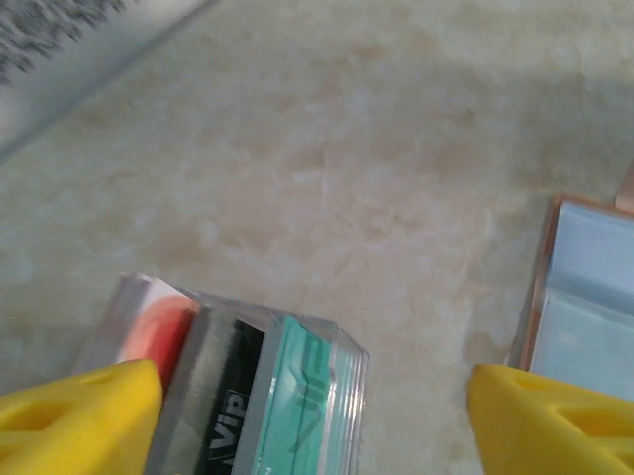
<question>Measured from the camera, is the spot at (596, 73) farther than the spot at (564, 191)? (yes/no)</question>
<answer>yes</answer>
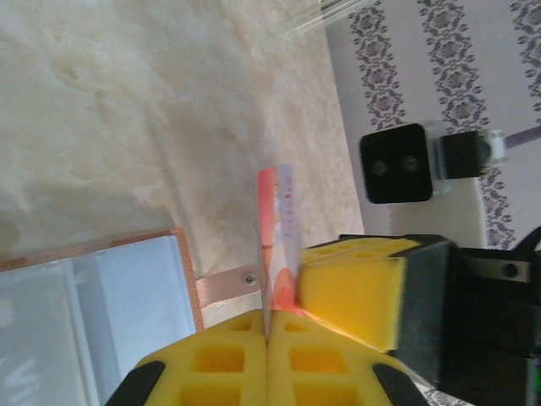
<question>Measured from the camera, is the spot at (461, 144) farther than the spot at (167, 194)? (yes/no)</question>
<answer>no</answer>
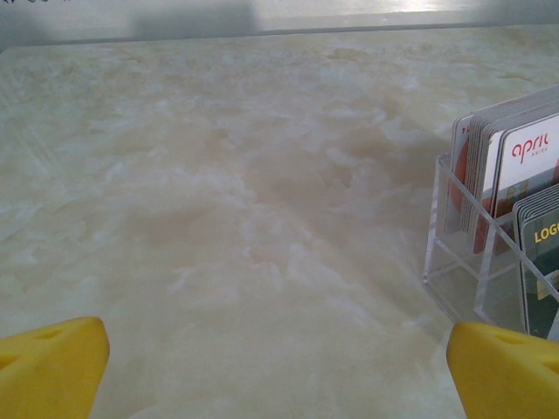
<question>Measured from the camera, is the spot at (231, 307) farther than the spot at (424, 17)? (yes/no)</question>
<answer>no</answer>
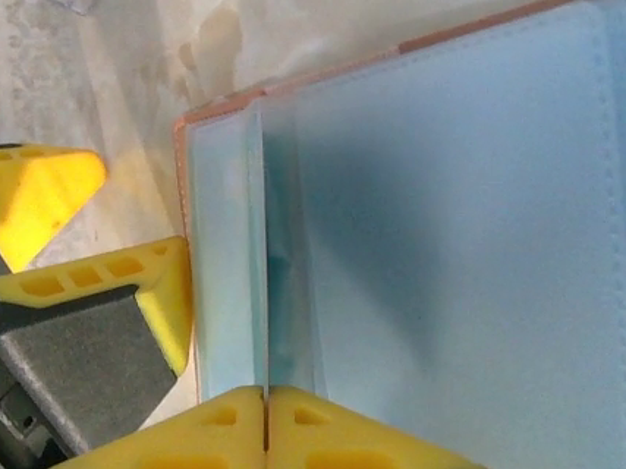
<question>Measured from the camera, is the spot at (157, 141) farther than the spot at (222, 452)? (yes/no)</question>
<answer>yes</answer>
